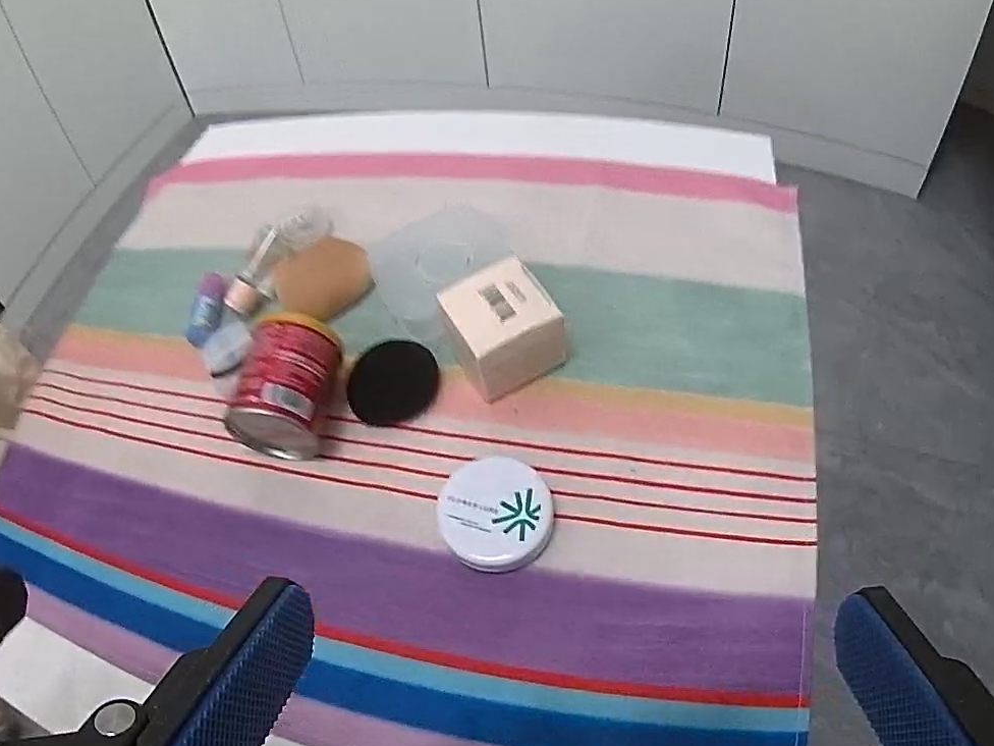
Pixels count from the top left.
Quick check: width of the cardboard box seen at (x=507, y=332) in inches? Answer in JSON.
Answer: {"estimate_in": 2}
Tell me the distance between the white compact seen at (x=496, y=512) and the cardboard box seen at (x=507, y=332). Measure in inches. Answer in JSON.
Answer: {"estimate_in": 3}
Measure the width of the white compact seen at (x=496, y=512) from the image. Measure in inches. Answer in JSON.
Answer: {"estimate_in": 2}
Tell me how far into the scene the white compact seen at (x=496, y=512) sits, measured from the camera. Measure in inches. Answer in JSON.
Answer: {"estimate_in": 11}
